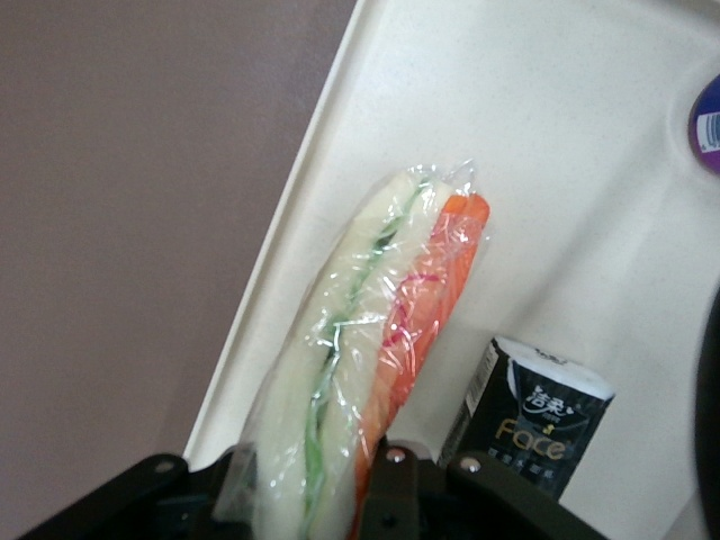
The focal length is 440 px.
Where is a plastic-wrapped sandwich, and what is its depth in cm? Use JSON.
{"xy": [380, 298], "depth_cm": 13.8}
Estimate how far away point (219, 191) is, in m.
0.209
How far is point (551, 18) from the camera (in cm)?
18.2
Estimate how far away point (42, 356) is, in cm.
23.1
